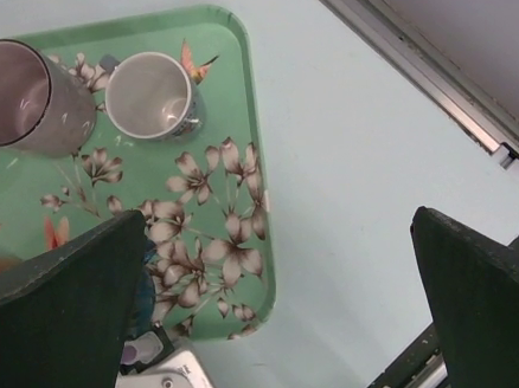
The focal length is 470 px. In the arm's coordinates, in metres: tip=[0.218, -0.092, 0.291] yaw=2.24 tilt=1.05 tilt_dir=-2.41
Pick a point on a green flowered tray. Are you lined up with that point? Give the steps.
Green flowered tray: pixel (6, 202)
Where the gripper would land, going straight down: (317, 233)
Error right in the image ≈ -0.300 m
Error up in the image ≈ 0.031 m
Image right, in the arm's axes = (cos(yaw), sin(yaw)) = (cos(2.24), sin(2.24)) = (-0.620, 0.784)
Image up, in the arm's axes = (-sin(yaw), cos(yaw)) = (-0.784, -0.620)
Move = error right × image right + error up × image up = -0.300 × (-0.620, 0.784) + 0.031 × (-0.784, -0.620) = (0.162, -0.254) m
Goal = tip + move = (0.218, -0.092) + (0.162, -0.254) = (0.380, -0.346) m
Length of the move = √(0.162² + (-0.254)²) = 0.301 m
Lined up (within 0.02 m)? 0.301 ≥ 0.02, so no
